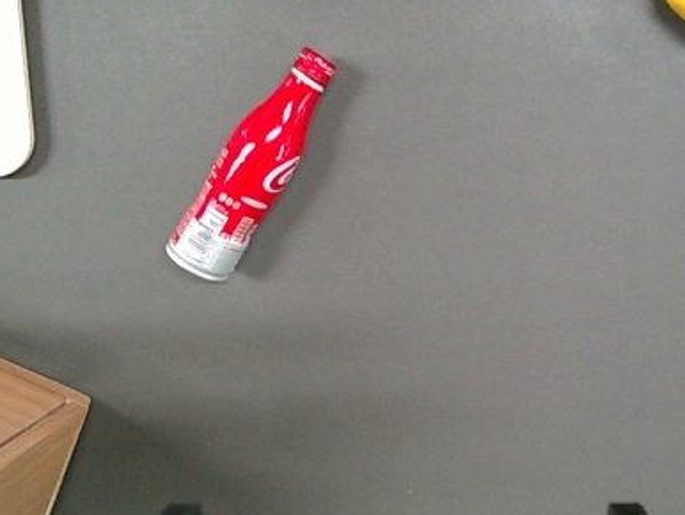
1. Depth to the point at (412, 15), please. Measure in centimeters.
I'd say 52.0cm.
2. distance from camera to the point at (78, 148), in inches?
It's roughly 22.8in from the lens.
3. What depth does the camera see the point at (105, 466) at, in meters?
About 0.627m from the camera.
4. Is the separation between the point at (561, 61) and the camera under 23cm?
no
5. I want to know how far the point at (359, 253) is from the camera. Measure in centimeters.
Around 56.1cm.
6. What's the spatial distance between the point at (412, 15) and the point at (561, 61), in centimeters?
I get 11.8cm.
